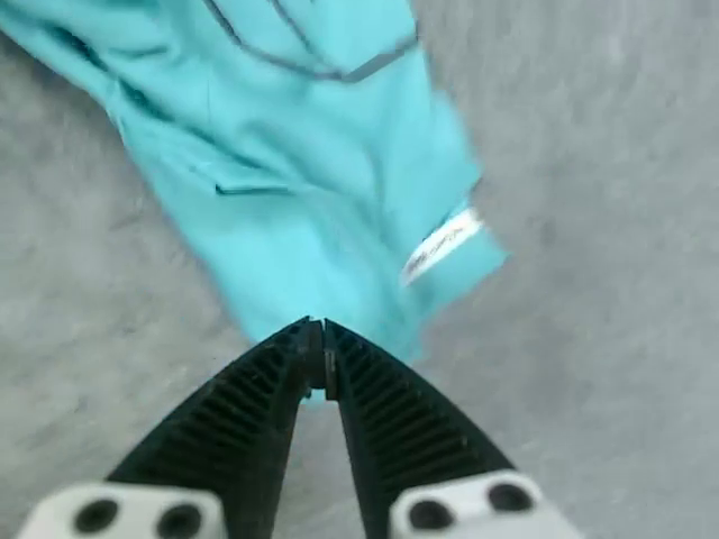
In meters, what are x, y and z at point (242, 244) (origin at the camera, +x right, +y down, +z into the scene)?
(-0.045, -0.007, 0.207)

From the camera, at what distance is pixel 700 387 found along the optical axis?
1.010 ft

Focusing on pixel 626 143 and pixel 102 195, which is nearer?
pixel 102 195

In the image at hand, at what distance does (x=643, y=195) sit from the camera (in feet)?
0.839

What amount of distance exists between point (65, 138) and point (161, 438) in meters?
0.143

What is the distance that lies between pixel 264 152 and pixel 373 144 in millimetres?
44

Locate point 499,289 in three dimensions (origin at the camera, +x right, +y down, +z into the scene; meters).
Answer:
(0.073, 0.014, 0.253)

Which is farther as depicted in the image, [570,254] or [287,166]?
[570,254]

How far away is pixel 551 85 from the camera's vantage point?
227 millimetres

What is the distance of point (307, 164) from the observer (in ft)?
0.667

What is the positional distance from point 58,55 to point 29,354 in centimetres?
11.8

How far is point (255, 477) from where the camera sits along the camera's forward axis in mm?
85

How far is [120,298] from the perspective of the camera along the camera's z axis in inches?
8.30

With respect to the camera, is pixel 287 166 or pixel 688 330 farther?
pixel 688 330

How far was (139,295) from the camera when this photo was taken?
21.2 centimetres

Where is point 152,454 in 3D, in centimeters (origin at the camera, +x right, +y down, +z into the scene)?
(-3.3, 3.2, 8.5)

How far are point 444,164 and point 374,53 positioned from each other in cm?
5.3

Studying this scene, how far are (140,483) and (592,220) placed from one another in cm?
23.7

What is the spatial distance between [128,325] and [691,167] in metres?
0.279

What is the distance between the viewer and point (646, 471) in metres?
0.321

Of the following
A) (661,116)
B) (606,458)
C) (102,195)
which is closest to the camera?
(102,195)

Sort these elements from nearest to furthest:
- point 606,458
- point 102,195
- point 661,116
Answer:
point 102,195 < point 661,116 < point 606,458

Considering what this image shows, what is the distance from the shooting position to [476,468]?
8.4 centimetres
